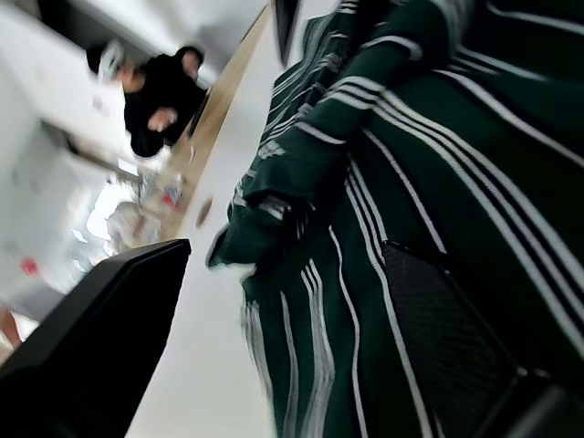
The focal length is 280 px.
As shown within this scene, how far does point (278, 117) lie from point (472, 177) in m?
0.174

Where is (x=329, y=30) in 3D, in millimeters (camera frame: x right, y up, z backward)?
(25, 141, -192)

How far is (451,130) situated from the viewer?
109mm

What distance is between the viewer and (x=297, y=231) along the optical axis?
0.555 feet

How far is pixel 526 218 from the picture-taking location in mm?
83

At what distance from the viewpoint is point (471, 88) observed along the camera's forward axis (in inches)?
4.44

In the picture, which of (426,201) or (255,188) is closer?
(426,201)

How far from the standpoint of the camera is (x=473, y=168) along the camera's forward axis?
9.8 cm

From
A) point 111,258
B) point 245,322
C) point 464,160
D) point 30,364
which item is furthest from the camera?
point 245,322

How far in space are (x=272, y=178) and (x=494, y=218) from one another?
0.357 ft

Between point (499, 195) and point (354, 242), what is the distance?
5.2 cm

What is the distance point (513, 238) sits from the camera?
8.4cm

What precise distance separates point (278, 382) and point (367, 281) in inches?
2.99

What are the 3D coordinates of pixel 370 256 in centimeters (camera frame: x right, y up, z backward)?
(2.9, -0.9, -10.7)

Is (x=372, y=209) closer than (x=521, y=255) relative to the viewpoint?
No

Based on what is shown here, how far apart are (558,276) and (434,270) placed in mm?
37

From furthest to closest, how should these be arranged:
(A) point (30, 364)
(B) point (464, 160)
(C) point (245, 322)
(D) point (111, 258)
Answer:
(C) point (245, 322), (B) point (464, 160), (D) point (111, 258), (A) point (30, 364)

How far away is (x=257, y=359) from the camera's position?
0.511 ft

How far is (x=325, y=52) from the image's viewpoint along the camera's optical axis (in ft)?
0.629

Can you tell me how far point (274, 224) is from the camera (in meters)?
0.173

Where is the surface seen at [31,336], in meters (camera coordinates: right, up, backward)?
(-0.048, -0.019, -0.050)

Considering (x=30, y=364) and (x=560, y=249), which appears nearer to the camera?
(x=30, y=364)

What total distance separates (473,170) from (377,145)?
0.048m
